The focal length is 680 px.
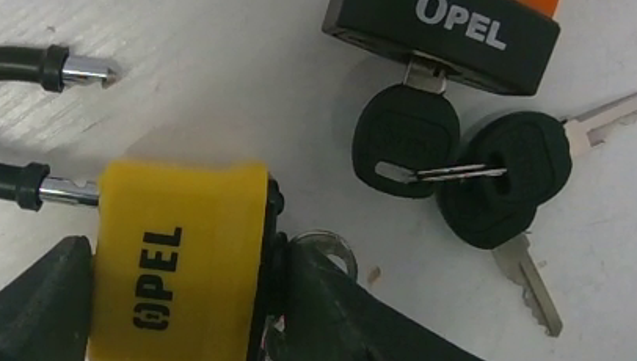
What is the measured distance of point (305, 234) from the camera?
0.554 feet

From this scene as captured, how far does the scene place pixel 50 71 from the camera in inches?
5.66

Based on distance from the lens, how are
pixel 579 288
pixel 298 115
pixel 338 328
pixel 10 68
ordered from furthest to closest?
pixel 579 288
pixel 298 115
pixel 10 68
pixel 338 328

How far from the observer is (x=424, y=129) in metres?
0.15

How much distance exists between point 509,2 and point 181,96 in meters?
0.07

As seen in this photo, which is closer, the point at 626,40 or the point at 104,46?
the point at 104,46

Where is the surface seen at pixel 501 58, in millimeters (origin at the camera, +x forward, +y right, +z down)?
(145, 36, -25)

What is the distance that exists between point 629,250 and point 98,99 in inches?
5.43

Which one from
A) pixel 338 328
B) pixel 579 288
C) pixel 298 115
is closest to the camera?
pixel 338 328

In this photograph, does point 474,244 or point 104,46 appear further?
point 474,244

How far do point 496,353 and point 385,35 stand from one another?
0.304 ft

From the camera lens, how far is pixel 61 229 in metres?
0.16

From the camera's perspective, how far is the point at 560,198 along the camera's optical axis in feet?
0.59

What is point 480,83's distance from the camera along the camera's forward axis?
0.15 metres

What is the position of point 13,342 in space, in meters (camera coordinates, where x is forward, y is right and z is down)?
(0.082, -0.039, 0.021)

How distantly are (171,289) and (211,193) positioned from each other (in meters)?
0.02

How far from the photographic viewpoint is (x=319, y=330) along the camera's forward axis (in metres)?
0.10

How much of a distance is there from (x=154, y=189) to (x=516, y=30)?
0.08 meters

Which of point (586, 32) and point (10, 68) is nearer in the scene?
point (10, 68)

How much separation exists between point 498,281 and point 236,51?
0.09 m

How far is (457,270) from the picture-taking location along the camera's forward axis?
0.588ft

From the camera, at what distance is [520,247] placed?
17.9 cm

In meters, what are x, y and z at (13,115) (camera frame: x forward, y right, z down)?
(0.149, -0.071, -0.015)
